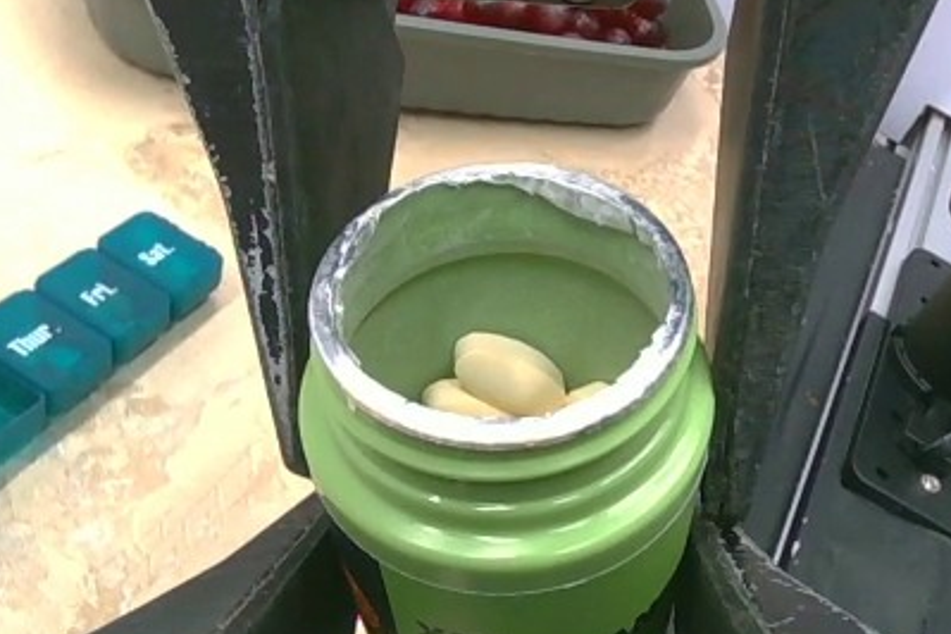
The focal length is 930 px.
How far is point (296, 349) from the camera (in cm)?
11.4
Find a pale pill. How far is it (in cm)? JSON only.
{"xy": [496, 373], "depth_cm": 12.1}
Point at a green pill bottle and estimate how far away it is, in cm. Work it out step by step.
Pixel: (513, 556)
Edges: (335, 520), (707, 448)
Span in the image = √((707 − 335)² + (520 − 448)²) = 379 px
True span ≈ 4.2 cm
Depth = focal length × true span ÷ span in the image = 930 × 4.2 ÷ 379 = 10.3 cm
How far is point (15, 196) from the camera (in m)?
0.370
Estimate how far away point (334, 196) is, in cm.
11.9
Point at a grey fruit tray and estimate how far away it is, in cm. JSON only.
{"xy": [482, 72], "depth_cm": 46.8}
